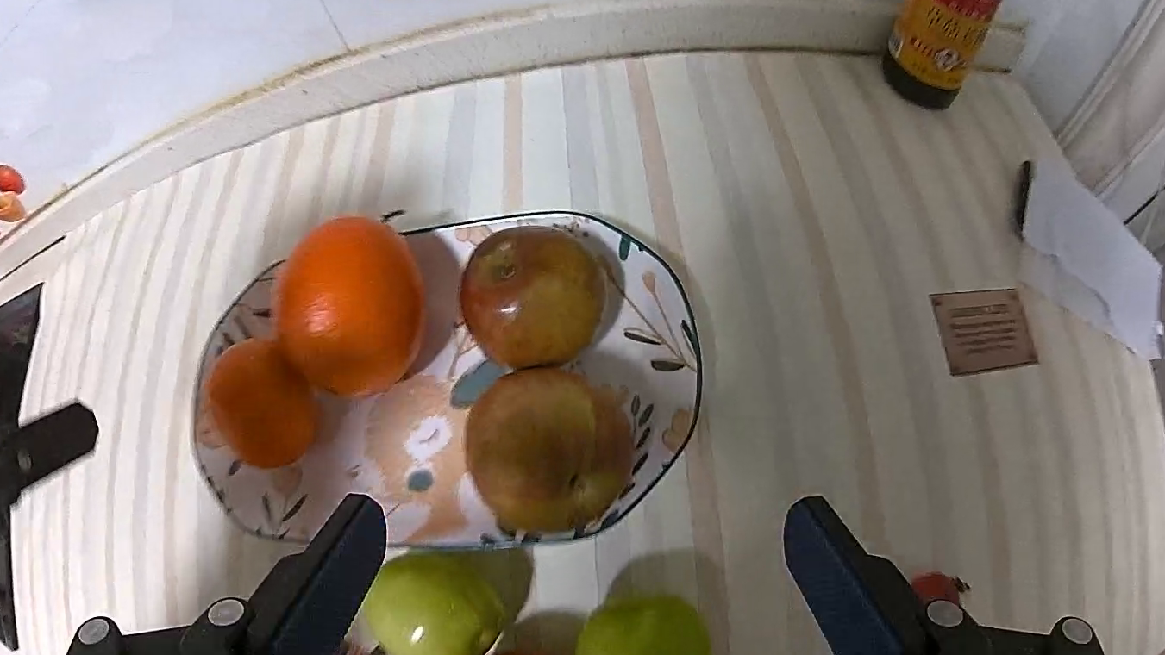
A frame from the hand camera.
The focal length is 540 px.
Numbering the items starting from the image's right edge, which gets number 1, the large orange at x=353, y=304 or the red apple?
the red apple
Which word wrongly describes where the large orange at x=353, y=304 is relative to the red apple, left or right?
right
